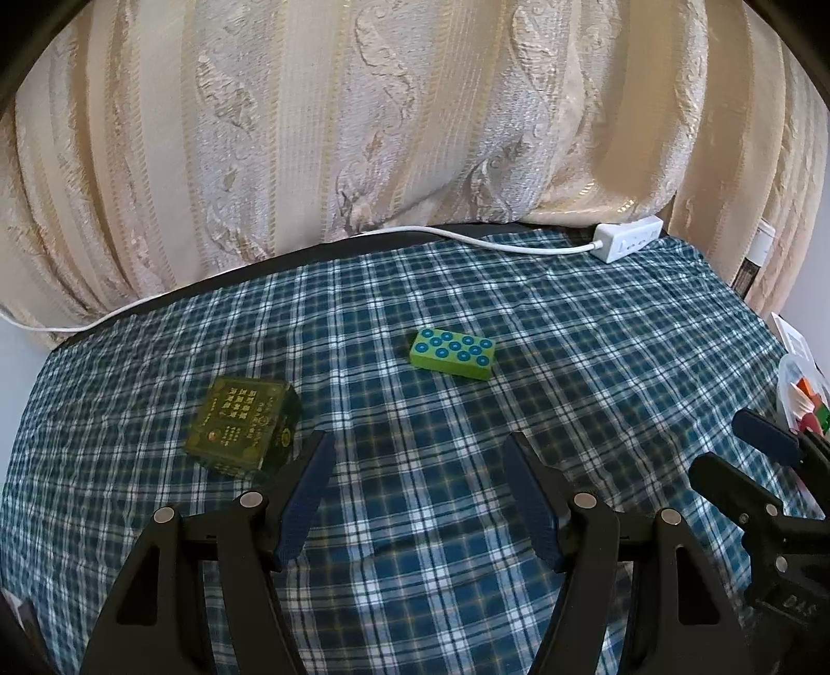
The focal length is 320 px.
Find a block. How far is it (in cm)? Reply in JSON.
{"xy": [439, 350], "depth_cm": 23.5}
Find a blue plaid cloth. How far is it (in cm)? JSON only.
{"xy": [623, 368], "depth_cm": 23.2}
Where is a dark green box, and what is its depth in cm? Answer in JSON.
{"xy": [243, 427], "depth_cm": 17.5}
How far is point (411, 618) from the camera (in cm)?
12.5
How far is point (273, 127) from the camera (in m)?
0.26
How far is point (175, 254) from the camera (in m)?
0.32
